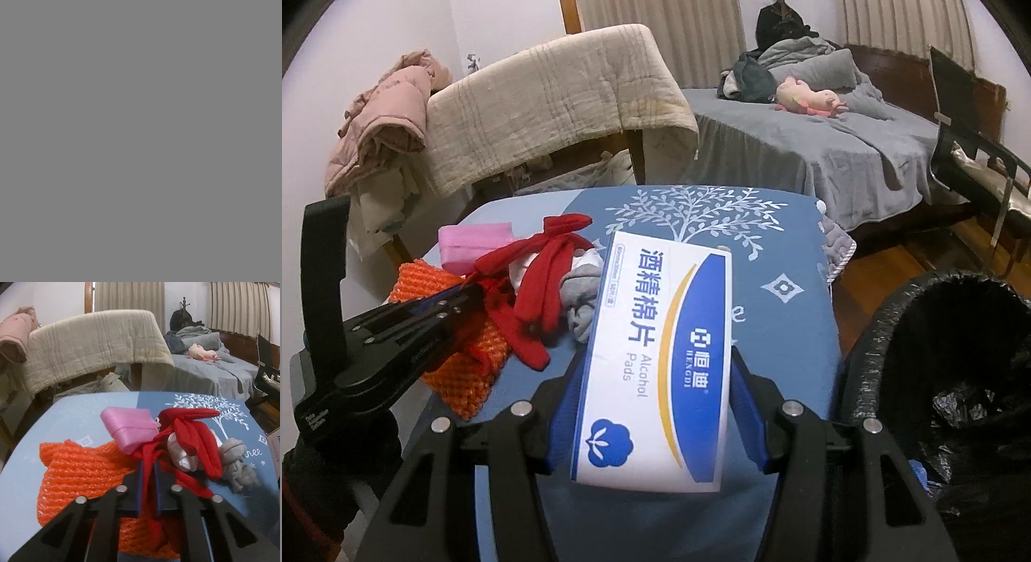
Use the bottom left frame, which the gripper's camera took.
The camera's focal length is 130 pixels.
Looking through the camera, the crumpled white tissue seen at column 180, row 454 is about 13.5 centimetres away.
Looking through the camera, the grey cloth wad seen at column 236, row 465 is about 11.8 centimetres away.
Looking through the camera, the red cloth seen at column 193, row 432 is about 13.5 centimetres away.
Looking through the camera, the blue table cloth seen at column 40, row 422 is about 27.6 centimetres away.
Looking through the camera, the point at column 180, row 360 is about 96.7 centimetres away.
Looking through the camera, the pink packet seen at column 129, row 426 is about 11.7 centimetres away.
